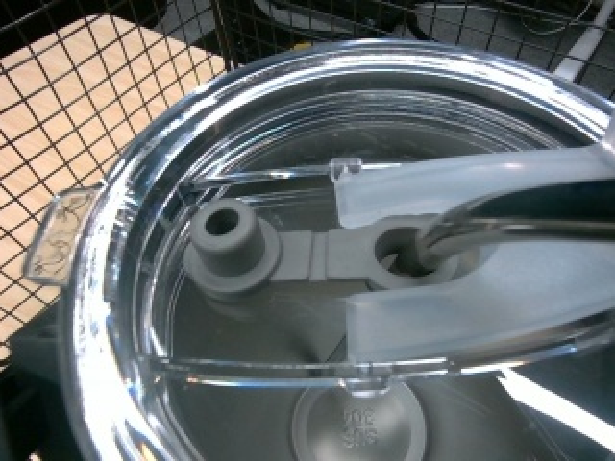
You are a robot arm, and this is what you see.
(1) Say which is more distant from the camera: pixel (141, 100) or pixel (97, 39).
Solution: pixel (97, 39)
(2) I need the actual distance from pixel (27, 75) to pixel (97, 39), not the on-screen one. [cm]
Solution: about 7.7 cm
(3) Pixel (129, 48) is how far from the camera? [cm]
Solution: about 43.4 cm
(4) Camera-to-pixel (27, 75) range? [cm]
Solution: about 42.1 cm
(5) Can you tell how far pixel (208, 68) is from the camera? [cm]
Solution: about 40.7 cm
